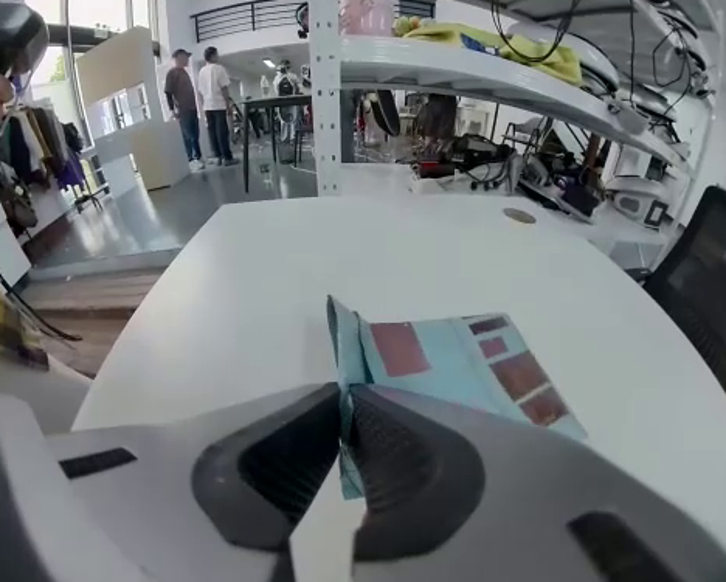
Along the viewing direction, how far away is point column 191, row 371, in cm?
Estimated at 13.8 cm.
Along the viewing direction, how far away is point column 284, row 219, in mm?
I'd estimate 313 mm.
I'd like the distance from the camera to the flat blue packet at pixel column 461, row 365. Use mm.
About 147 mm.
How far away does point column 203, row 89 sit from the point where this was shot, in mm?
1950 mm.
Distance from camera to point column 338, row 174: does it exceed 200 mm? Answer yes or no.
Yes
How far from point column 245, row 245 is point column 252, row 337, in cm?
About 14.3 cm, straight-line.
